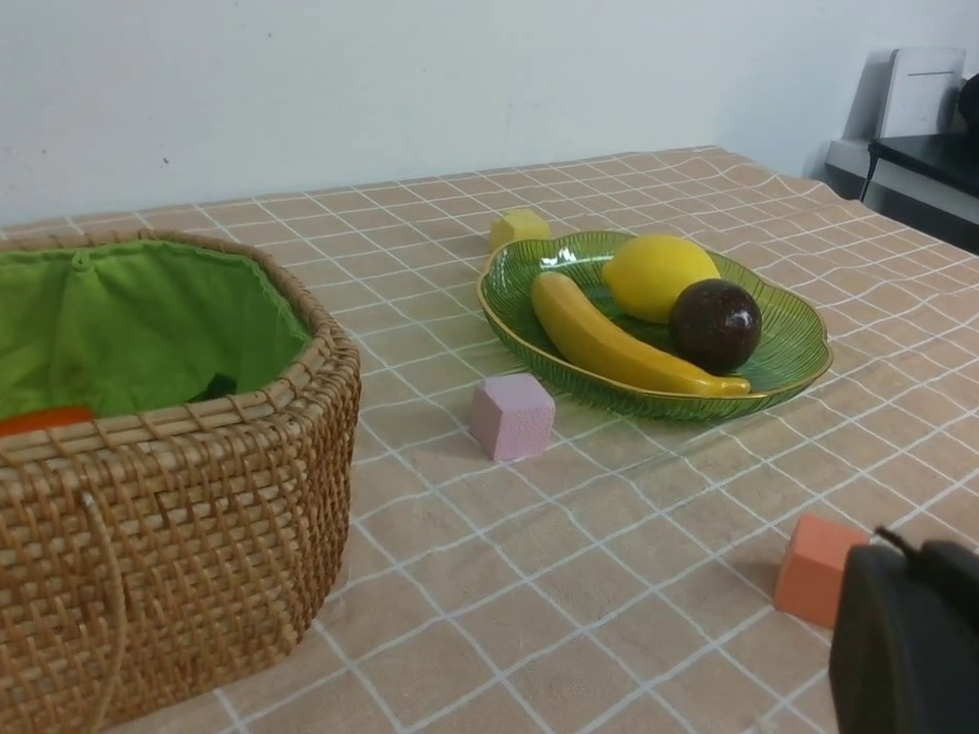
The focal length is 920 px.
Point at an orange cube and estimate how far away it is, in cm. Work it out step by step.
Location: (812, 569)
Edges: (799, 618), (837, 523)
Size in the image = sqrt((837 - 799)**2 + (618 - 523)**2) = 102 px
Physical size ~ 5.1 cm
Distance = focal length * physical size / size in the image = 920 * 5.1 / 102 = 46.0 cm
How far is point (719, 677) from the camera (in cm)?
41.2
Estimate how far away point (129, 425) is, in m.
0.299
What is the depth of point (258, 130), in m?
0.806
